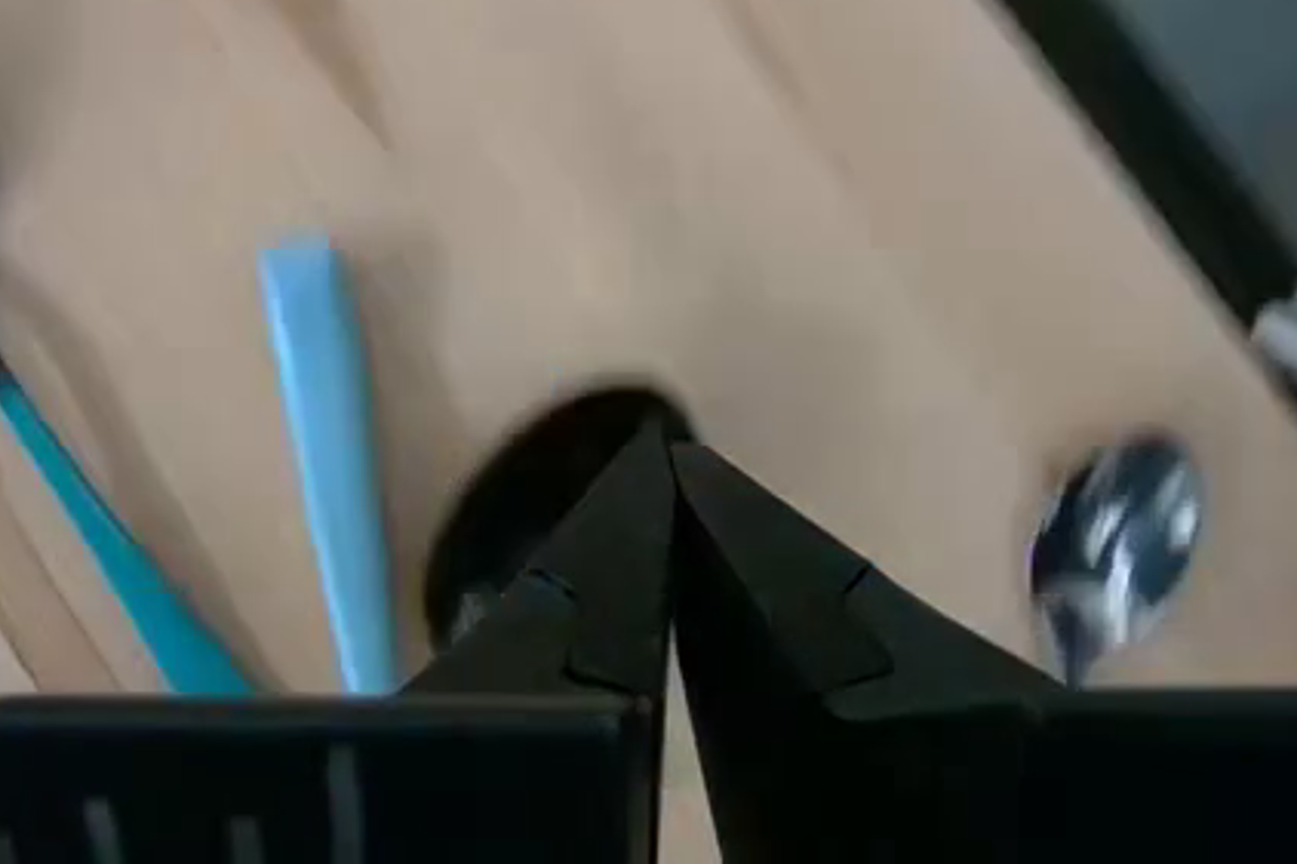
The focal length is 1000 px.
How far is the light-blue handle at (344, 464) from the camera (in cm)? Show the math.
Physical size ~ 1.4 cm
Endpoints: (298, 473), (373, 460)
Apparent size = sqrt((373 - 298)**2 + (473 - 460)**2) = 76 px
Depth = focal length * physical size / apparent size = 1000 * 1.4 / 76 = 18.4 cm
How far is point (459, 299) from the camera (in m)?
0.19
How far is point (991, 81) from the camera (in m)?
0.21
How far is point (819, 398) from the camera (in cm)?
19.7
